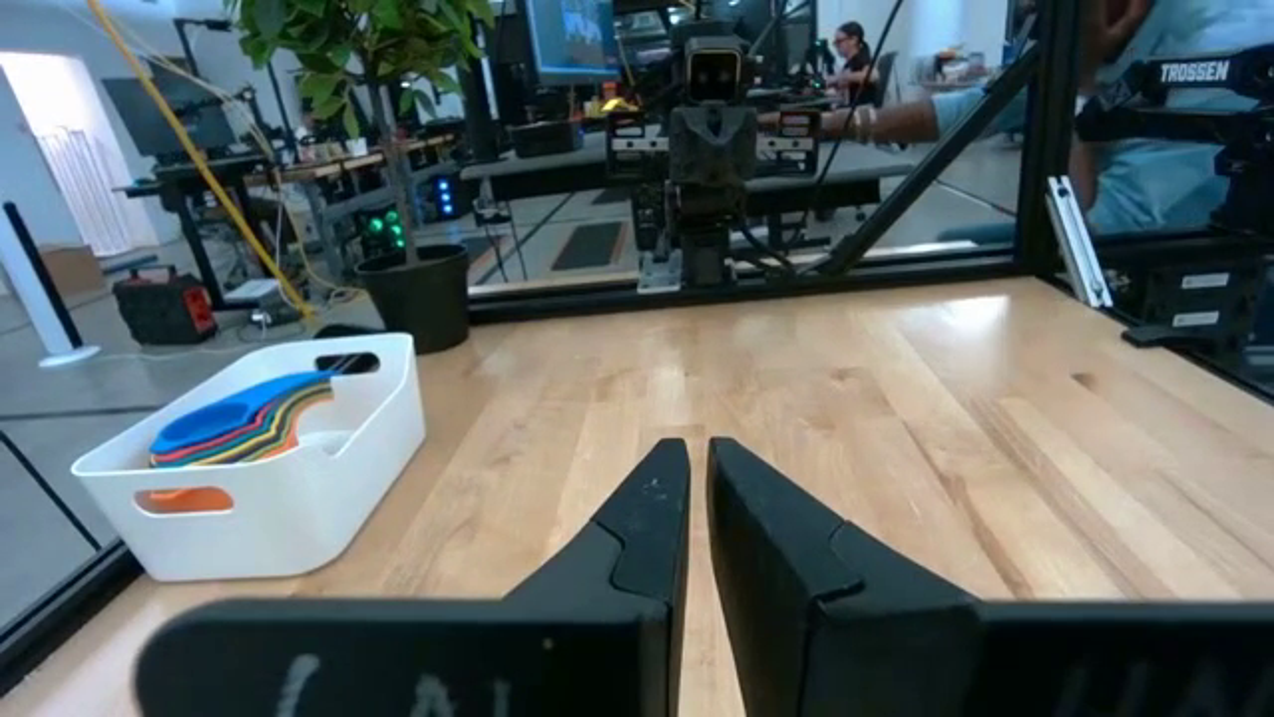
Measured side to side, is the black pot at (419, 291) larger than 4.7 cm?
yes
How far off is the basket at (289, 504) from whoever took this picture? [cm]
35.8
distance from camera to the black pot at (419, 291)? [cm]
67.6
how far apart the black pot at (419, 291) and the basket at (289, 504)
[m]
0.356
